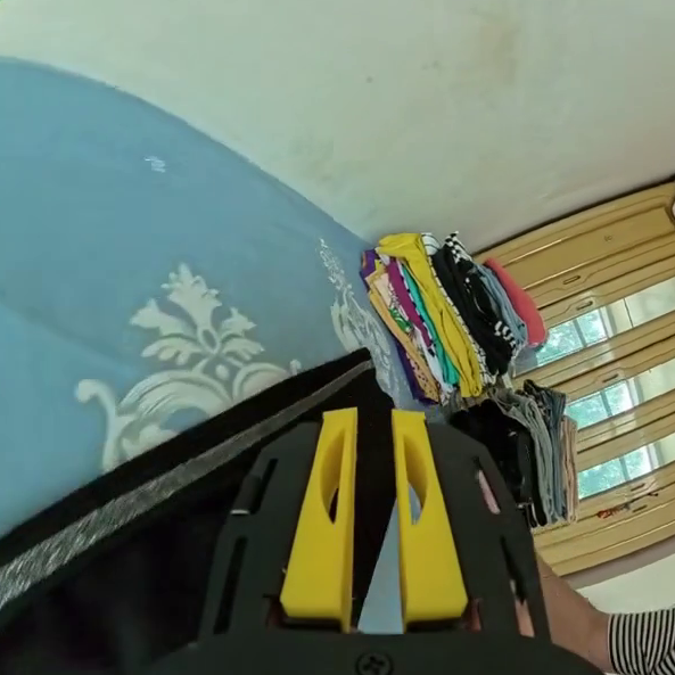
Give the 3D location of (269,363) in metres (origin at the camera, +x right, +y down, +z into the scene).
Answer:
(-0.074, 0.026, 0.344)

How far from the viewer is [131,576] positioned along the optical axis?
0.393 feet

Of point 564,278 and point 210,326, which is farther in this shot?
point 564,278

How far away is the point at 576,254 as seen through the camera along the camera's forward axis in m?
1.287

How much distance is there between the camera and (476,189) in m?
0.974

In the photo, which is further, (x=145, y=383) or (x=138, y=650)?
(x=145, y=383)

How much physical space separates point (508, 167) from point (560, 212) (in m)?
0.667

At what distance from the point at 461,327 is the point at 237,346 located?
0.520m

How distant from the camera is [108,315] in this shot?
208 mm

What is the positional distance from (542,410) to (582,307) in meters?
0.887

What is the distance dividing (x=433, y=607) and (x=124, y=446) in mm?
201

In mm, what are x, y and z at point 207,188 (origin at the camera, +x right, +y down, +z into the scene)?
(-171, -203, 396)

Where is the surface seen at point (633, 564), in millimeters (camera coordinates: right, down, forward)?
(1599, 1100, 913)

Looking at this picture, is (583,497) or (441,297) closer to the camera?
(441,297)

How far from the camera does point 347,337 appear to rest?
56.5 centimetres

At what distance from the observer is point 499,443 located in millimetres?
797

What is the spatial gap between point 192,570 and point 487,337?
0.680m

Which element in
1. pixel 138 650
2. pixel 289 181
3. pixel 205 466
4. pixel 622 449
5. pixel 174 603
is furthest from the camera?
pixel 622 449

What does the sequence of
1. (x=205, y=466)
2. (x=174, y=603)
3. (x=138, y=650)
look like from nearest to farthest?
(x=138, y=650)
(x=174, y=603)
(x=205, y=466)

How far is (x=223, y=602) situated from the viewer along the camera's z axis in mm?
52

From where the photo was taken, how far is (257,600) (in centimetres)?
5.2

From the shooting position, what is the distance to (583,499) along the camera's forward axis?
120.7 centimetres

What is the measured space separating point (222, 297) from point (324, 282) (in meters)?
0.284
